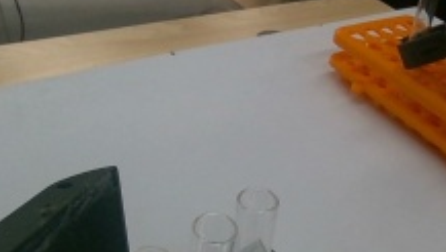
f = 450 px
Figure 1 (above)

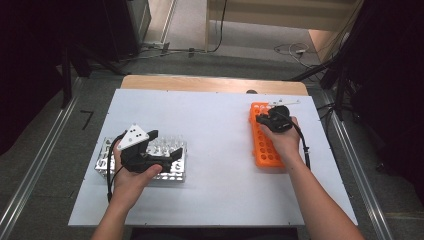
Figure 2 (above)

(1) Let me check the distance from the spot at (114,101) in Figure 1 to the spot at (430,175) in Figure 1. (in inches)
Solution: 10.6 in
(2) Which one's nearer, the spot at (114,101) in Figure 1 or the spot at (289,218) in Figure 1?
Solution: the spot at (289,218) in Figure 1
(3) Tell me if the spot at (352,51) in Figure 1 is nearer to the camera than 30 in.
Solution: yes
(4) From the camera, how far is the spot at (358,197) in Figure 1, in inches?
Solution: 12.6 in
